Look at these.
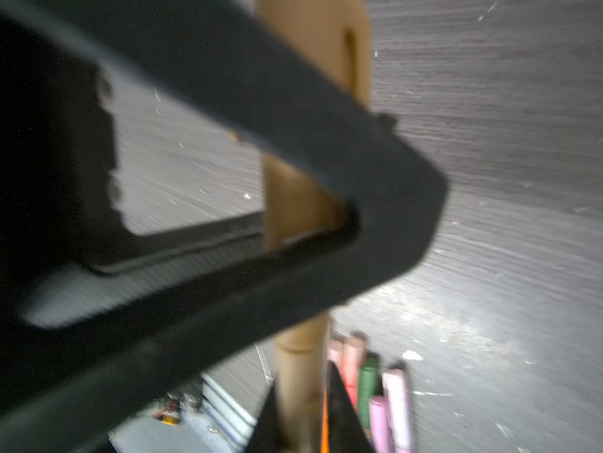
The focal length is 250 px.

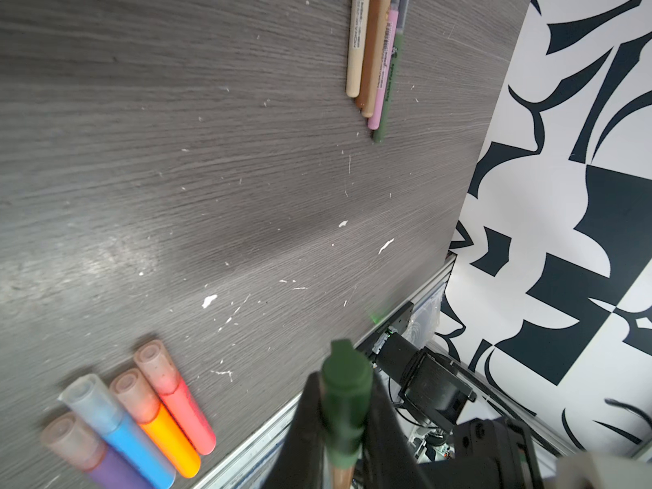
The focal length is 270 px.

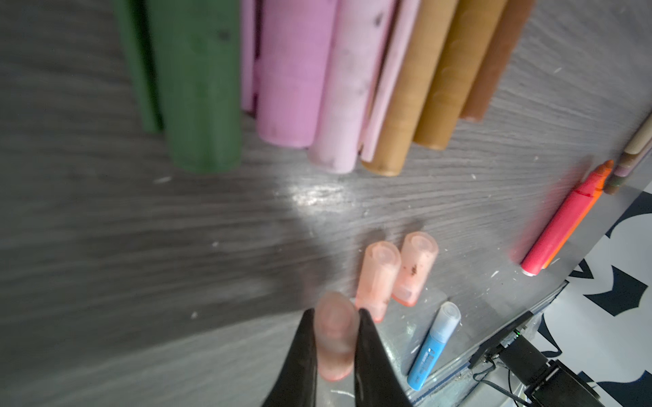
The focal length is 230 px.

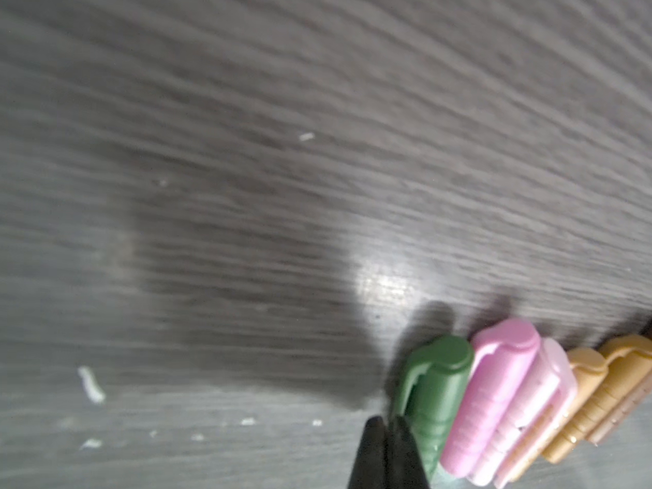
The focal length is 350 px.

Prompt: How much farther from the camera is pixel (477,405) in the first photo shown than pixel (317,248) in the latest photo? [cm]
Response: 9.5

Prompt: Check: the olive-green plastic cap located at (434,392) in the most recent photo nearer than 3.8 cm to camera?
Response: nope

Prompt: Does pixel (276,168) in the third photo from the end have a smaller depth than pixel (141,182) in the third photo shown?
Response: nope

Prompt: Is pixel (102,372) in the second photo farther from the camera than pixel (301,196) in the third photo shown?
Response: yep

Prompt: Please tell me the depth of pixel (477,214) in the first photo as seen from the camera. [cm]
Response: 14.6

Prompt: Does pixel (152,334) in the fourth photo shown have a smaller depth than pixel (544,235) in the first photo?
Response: yep

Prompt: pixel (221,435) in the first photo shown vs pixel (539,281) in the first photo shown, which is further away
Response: pixel (221,435) in the first photo shown

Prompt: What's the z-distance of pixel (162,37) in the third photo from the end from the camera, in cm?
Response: 12.0

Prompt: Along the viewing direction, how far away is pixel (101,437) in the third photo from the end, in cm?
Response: 16.7

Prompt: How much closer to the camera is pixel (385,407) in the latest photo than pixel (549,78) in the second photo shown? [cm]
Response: 34.5

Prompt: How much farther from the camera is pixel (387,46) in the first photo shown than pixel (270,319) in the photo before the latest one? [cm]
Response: 6.7

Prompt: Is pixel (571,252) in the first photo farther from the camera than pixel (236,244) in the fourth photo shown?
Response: yep

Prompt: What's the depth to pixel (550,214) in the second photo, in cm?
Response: 50.2

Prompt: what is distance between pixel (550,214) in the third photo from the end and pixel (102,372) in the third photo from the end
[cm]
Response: 66.2

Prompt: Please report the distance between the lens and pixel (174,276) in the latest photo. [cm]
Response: 6.7

